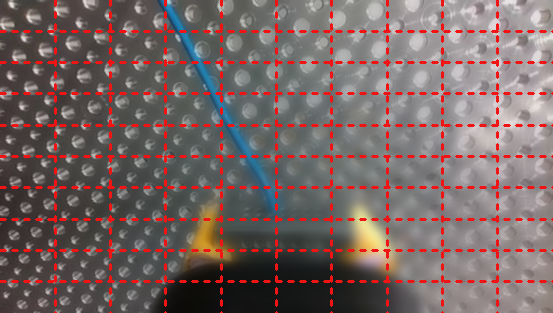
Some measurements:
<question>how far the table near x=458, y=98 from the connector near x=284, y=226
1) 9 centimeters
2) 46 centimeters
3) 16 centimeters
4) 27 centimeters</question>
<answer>3</answer>
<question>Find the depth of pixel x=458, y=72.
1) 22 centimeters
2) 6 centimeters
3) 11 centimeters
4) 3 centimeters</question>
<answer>1</answer>
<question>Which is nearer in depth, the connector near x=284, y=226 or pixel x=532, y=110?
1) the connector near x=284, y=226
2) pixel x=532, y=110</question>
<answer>1</answer>
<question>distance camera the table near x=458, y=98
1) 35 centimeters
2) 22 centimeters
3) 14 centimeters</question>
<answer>2</answer>
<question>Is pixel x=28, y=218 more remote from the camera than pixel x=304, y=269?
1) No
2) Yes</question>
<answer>2</answer>
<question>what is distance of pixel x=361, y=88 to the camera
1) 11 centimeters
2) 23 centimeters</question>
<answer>2</answer>
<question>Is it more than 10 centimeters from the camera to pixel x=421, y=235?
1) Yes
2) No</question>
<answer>1</answer>
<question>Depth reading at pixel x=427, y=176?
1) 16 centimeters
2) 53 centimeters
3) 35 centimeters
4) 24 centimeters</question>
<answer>4</answer>
